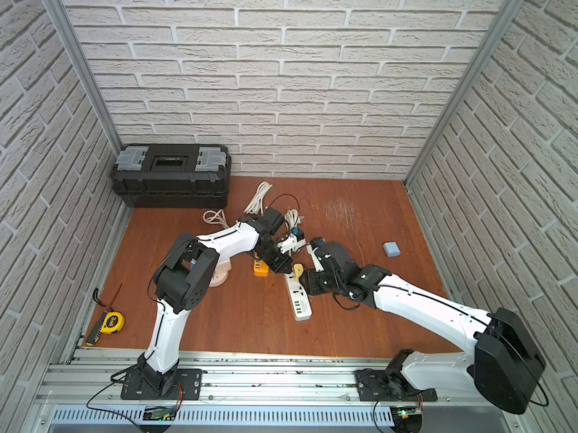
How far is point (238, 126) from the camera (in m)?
1.078
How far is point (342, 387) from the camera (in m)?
0.767
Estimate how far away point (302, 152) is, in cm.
116.9
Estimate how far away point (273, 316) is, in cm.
87.5
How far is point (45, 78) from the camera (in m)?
0.747
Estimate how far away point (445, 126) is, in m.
1.020
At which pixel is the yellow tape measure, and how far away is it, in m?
(110, 322), 0.836 m
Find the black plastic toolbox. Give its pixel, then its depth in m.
(143, 175), 1.005 m
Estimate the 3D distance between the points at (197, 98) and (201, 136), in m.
0.161
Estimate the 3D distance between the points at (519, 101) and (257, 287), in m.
0.879
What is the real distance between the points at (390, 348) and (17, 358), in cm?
95.4
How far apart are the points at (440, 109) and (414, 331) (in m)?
0.751
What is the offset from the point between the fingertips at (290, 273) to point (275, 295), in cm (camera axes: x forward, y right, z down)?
-0.9, -4.9, 6.9
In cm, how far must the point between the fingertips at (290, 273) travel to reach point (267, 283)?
8.6
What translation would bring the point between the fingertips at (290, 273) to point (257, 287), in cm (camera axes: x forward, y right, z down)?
0.5, -10.9, 4.8
